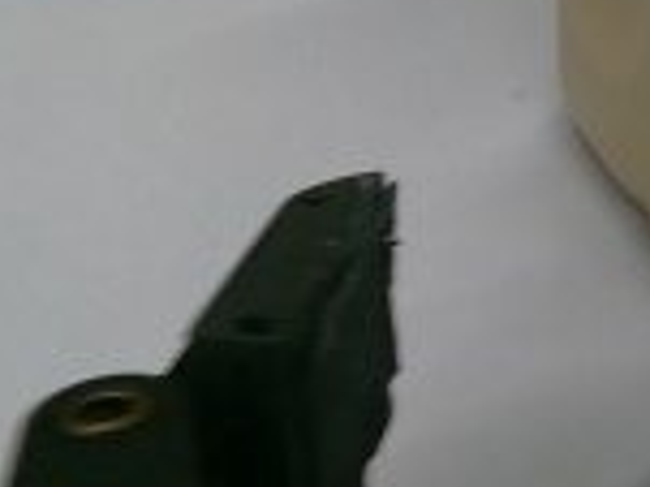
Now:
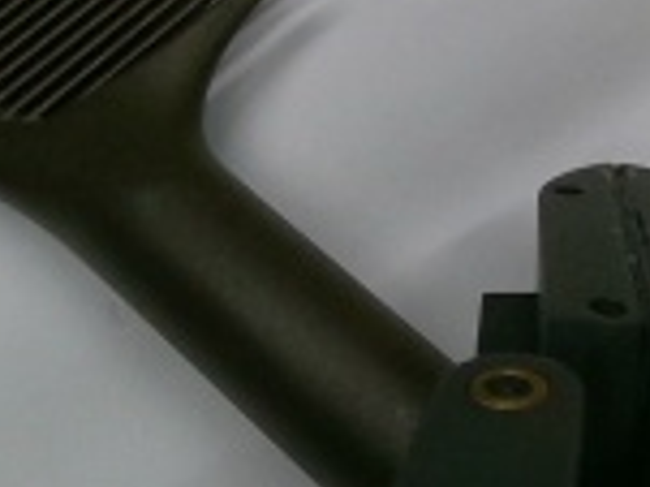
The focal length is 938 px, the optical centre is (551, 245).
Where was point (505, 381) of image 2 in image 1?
on the gripper
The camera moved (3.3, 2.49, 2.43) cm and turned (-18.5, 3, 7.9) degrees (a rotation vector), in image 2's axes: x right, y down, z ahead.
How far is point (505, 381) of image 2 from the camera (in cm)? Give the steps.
Match in image 1: it moves with the camera, so can't triangulate
Depth ≈ 7.3 cm
